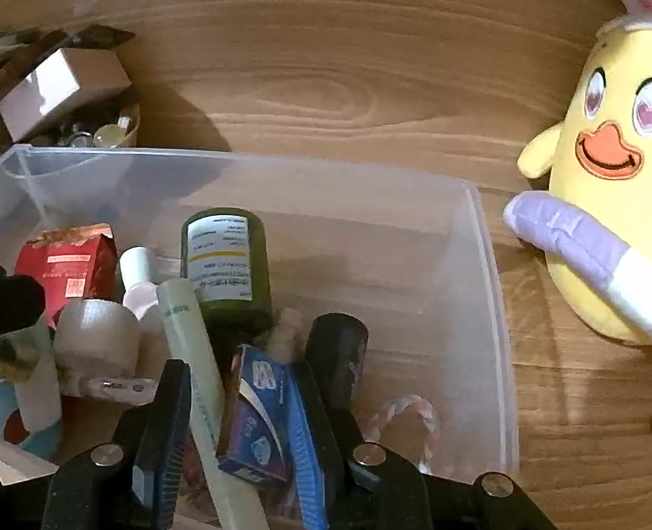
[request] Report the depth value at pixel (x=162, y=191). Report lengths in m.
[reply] 0.208 m.
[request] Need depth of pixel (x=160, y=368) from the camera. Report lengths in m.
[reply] 0.174 m.
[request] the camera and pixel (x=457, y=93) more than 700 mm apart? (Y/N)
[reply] N.
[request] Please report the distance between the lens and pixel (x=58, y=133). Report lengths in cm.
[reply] 24.2 cm.
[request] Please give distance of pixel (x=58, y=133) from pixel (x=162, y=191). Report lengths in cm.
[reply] 11.6 cm.
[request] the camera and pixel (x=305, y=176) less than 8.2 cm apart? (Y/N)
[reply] N.
